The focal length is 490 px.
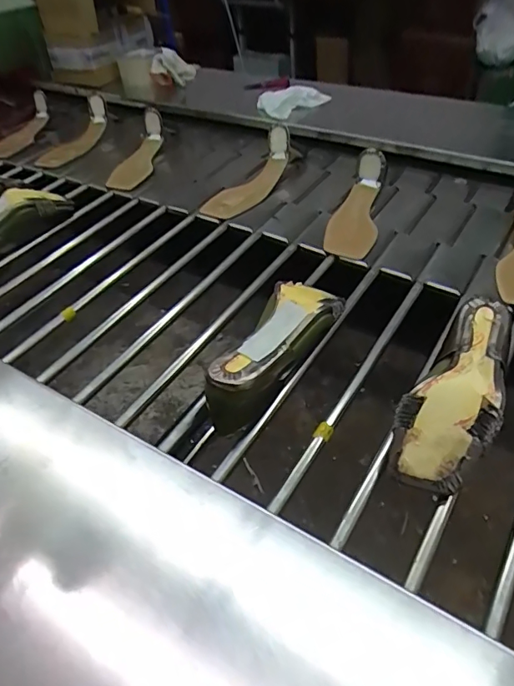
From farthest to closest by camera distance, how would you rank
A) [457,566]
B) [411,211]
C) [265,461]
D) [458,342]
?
[411,211] → [265,461] → [457,566] → [458,342]

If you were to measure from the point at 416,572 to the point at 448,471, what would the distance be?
90 millimetres

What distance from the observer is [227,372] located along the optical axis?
48.7cm

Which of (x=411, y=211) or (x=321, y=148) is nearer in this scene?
(x=411, y=211)

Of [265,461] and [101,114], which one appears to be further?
[101,114]

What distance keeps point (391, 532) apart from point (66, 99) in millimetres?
1155

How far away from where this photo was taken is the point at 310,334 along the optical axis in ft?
1.780

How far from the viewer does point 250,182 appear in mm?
870

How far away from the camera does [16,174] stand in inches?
37.74

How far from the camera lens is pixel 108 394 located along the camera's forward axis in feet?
2.575

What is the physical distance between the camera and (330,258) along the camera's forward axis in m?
0.706

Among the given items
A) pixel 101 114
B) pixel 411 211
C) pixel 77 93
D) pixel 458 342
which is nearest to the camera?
pixel 458 342

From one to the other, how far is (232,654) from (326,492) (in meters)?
0.480

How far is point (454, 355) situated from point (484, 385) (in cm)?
6.0

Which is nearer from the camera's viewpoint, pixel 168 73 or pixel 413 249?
pixel 413 249

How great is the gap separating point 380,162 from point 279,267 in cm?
24.7

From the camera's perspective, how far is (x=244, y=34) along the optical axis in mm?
2402

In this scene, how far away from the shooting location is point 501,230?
2.372ft

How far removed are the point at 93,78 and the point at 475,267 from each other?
908 mm

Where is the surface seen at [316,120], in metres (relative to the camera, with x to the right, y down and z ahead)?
(0.118, -0.441, 0.980)

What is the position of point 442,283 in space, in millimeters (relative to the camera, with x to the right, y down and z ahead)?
(245, -79, 651)

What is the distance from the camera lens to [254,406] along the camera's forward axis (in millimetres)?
512

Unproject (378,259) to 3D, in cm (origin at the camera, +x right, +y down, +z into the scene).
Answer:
(17.1, -11.8, 69.7)
